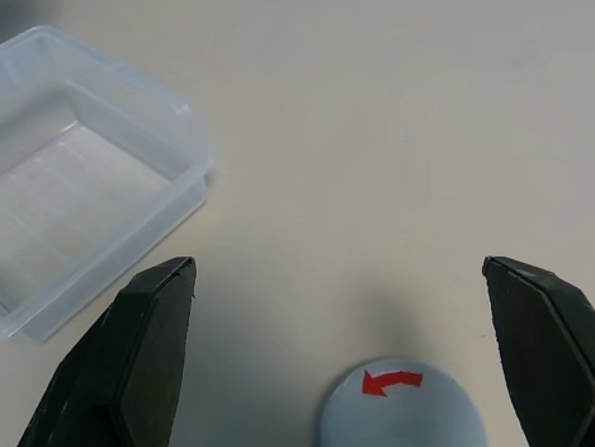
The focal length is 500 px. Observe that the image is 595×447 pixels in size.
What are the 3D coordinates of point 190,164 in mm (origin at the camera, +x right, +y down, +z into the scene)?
(-47, -26, 222)

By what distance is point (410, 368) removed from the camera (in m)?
0.16

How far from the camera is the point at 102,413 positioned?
7.4 centimetres

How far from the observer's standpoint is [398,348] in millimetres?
164

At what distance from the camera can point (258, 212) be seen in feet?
0.68

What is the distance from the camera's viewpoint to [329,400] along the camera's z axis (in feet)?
0.50

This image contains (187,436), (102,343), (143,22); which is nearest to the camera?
(102,343)

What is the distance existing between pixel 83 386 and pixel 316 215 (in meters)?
0.14

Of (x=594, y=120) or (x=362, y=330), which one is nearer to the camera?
(x=362, y=330)

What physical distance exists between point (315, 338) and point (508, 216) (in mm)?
93

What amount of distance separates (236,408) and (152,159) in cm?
12.5

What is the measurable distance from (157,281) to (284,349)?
7.4 centimetres

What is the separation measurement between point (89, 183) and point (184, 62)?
9.6 cm

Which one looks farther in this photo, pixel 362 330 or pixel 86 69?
pixel 86 69

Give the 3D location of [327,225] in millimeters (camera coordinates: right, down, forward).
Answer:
(12, 1, 202)

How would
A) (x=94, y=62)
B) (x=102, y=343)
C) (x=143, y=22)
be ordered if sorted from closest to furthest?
1. (x=102, y=343)
2. (x=94, y=62)
3. (x=143, y=22)

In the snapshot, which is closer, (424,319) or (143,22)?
(424,319)

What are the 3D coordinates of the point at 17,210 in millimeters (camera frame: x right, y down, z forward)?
(-122, -6, 216)

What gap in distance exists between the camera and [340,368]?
0.16m

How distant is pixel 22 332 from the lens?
17.4 centimetres

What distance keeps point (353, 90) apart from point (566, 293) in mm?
182

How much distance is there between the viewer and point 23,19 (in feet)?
1.08

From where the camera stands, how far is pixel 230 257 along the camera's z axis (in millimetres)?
195
